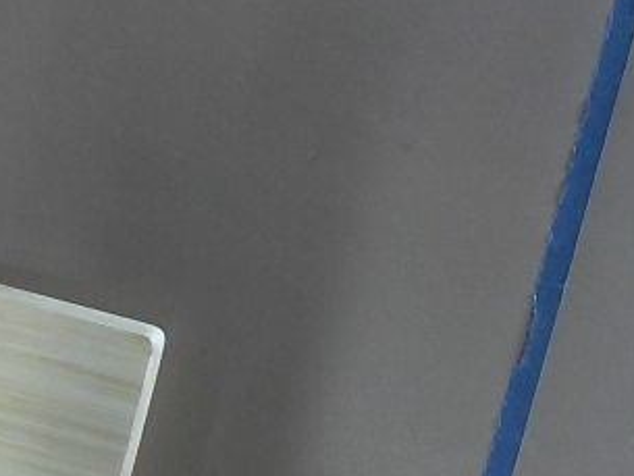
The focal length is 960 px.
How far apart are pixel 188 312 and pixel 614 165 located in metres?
0.161

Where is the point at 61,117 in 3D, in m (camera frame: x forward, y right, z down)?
(0.352, -0.092, -0.044)

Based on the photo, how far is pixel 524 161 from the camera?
337 mm

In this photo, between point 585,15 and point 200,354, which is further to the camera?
point 200,354

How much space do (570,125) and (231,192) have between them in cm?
12.4

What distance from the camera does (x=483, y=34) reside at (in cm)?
33.4

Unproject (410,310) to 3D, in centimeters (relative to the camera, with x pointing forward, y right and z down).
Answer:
(34.6, 3.4, 2.6)

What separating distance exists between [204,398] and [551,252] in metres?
0.135

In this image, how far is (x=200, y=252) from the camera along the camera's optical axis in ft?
1.154

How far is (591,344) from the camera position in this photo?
0.341 metres

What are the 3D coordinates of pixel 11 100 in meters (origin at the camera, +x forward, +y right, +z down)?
(0.354, -0.110, -0.050)

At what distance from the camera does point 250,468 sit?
1.172ft

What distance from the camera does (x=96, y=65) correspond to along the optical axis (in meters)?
0.349

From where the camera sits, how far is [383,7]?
0.337 meters

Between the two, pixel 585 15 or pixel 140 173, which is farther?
pixel 140 173

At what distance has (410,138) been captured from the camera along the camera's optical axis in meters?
0.340

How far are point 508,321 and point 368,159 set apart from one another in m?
0.076

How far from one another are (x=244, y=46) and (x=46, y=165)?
8.3 centimetres

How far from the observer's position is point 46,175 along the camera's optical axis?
0.355 meters

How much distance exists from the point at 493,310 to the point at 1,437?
178 millimetres
